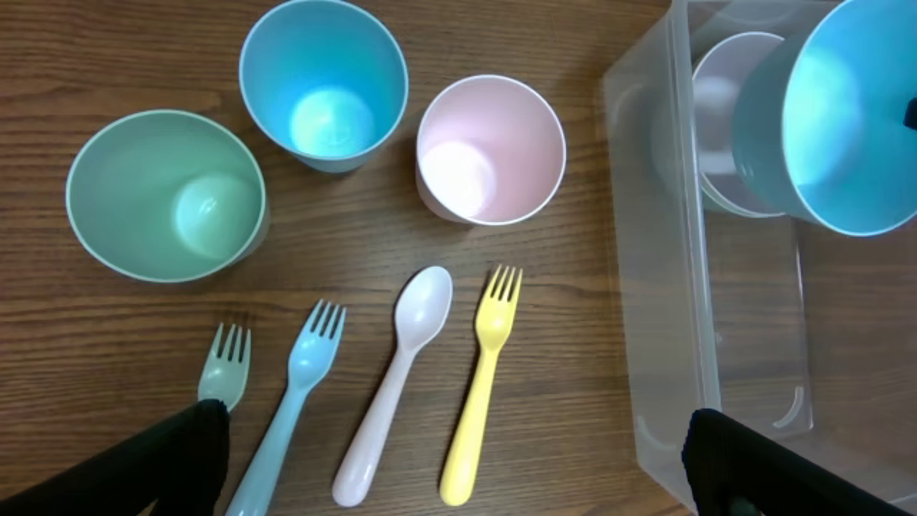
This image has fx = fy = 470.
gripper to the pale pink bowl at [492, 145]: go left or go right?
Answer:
Right
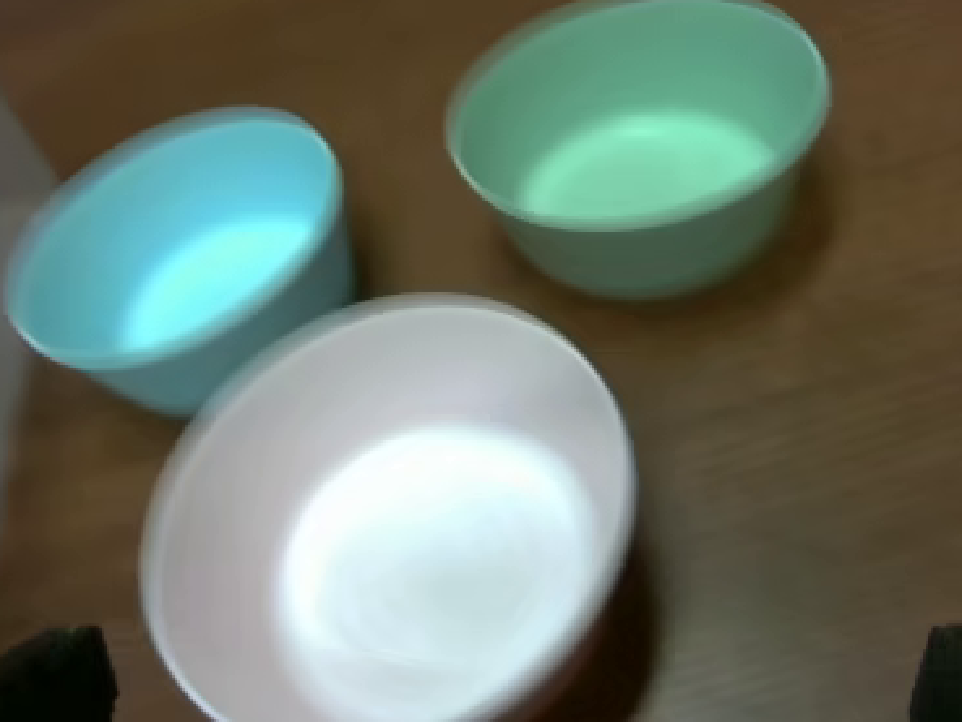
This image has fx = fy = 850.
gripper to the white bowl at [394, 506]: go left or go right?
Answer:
Left
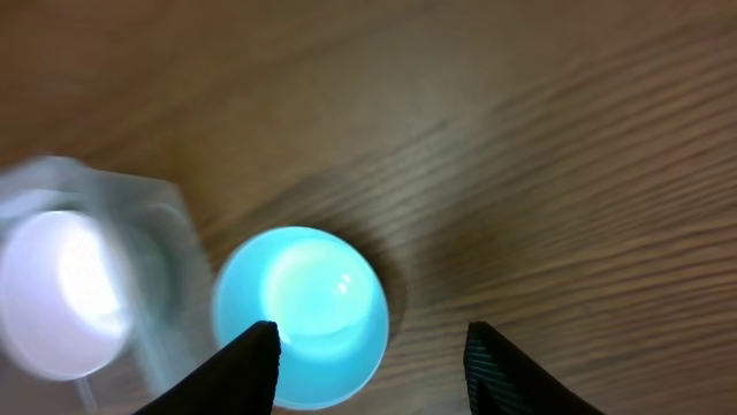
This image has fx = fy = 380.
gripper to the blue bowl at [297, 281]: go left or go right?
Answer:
Left
